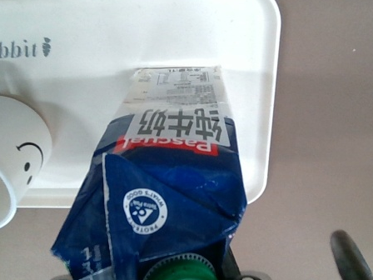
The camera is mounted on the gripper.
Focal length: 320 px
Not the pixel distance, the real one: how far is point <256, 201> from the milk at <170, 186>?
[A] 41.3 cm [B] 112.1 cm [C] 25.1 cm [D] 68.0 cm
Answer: C
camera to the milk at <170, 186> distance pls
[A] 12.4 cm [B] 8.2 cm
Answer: A
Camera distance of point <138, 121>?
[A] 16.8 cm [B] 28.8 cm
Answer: A
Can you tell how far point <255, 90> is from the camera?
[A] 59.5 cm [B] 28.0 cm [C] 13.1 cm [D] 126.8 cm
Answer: B
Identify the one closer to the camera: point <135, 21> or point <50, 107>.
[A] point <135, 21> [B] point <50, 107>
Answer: A
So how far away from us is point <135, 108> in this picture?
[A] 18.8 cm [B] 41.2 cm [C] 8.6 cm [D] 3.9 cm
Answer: A
